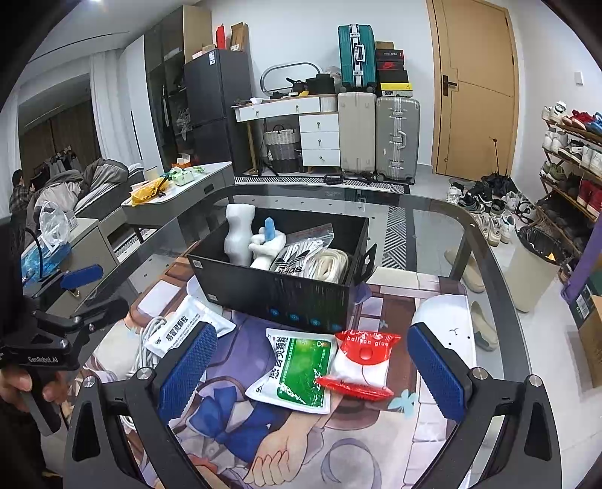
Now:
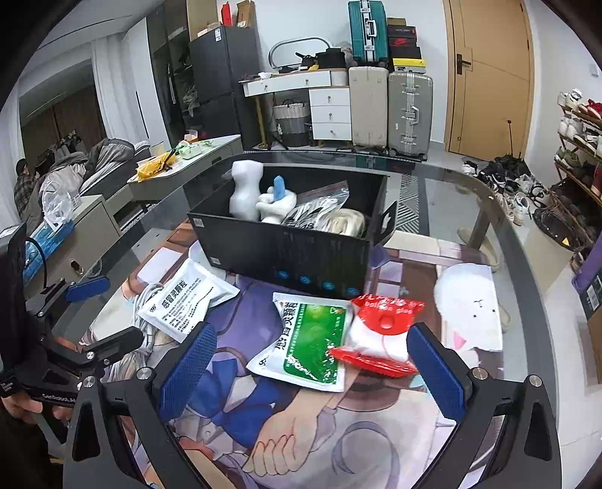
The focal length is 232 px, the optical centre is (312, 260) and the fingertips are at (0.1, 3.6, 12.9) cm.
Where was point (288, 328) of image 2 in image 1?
[280, 360]
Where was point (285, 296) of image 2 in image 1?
[277, 331]
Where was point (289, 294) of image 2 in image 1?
[280, 330]
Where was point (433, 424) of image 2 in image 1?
[410, 440]
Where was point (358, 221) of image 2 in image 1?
[342, 260]
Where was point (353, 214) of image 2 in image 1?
[338, 253]
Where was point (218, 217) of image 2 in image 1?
[216, 261]
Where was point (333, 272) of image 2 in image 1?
[319, 310]
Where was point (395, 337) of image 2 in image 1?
[373, 367]
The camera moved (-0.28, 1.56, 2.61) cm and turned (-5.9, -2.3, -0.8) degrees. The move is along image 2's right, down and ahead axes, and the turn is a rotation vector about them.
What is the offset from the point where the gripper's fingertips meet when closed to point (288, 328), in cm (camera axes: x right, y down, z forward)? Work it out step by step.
In image 1: (280, 360)
Lens distortion: small
With the camera's turn undone = (280, 360) rotated by (5.9, 2.3, 0.8) degrees = (289, 332)
Shift in y = 332 - 328 = 4 px, too small to triangulate
Depth ≈ 16.8 cm
Right of the camera ≈ -1.8 cm
Down from the camera ≈ 5.1 cm
From the fingertips = (right, down, depth) - fingertips = (-1.8, 5.1, 16.8) - (0.1, 3.6, 12.9) = (-1.9, 1.5, 3.9) cm
Between the fingers? no
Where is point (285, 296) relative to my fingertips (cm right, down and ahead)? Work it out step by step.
In image 1: (277, 331)
Lens distortion: small
With the camera's turn undone = (277, 331) rotated by (5.9, 2.3, 0.8) degrees = (286, 305)
Shift in y = 305 - 296 = 9 px, too small to triangulate
Depth ≈ 19.9 cm
Right of the camera = (x - centre x) × depth / focal length = (285 - 312) × 19.9 / 232 = -2.3 cm
Down from the camera = (y - centre y) × depth / focal length = (296 - 260) × 19.9 / 232 = 3.1 cm
From the fingertips = (right, down, depth) - fingertips = (-2.3, 3.1, 19.9) - (0.1, 3.6, 12.9) = (-2.4, -0.5, 7.0) cm
Between the fingers? no
